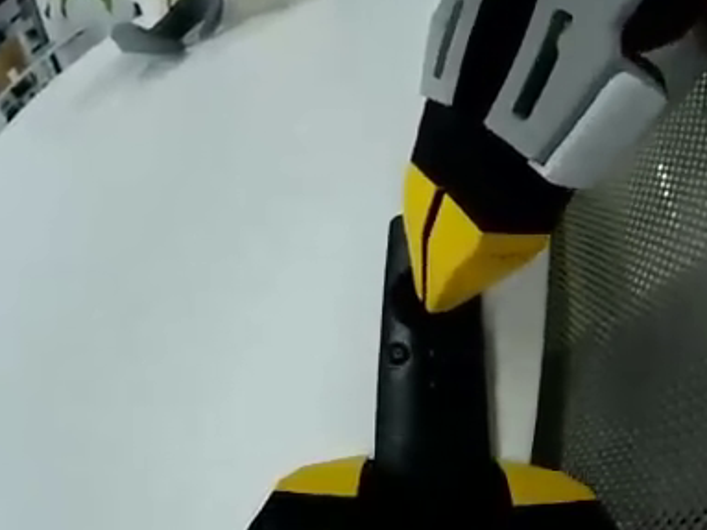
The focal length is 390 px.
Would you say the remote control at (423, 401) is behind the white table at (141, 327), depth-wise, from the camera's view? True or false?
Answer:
False
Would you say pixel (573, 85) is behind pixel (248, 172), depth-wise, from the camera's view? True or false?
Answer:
False
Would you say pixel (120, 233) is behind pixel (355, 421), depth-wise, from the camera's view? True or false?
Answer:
True
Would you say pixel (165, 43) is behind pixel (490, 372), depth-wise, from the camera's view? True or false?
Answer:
True
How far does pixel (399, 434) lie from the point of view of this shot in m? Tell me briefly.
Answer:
Around 0.112 m.
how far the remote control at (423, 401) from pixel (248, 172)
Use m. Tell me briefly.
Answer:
roughly 0.181 m
